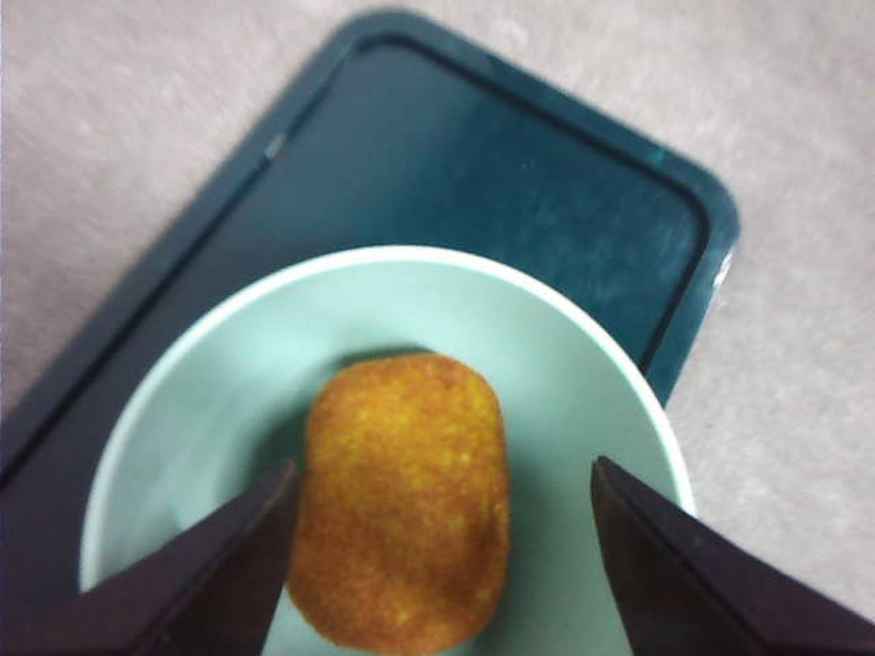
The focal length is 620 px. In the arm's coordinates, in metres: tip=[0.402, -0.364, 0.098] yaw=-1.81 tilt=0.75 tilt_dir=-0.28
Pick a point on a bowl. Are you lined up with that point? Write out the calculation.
Bowl: pixel (216, 410)
Going straight down, the gripper lands at: (449, 489)
Error right in the image ~ -0.058 m
Error up in the image ~ 0.021 m
Image right, in the arm's axes = (cos(yaw), sin(yaw)) = (cos(-1.81), sin(-1.81)) = (-0.237, -0.972)
Image up, in the arm's axes = (-sin(yaw), cos(yaw)) = (0.972, -0.237)
Move = error right * image right + error up * image up = -0.058 * (-0.237, -0.972) + 0.021 * (0.972, -0.237) = (0.034, 0.051) m
Goal = tip + move = (0.402, -0.364) + (0.034, 0.051) = (0.436, -0.313) m
Distance to move = sqrt(0.034**2 + 0.051**2) = 0.061 m
Lined up (within 0.02 m)? 0.061 >= 0.02, so no
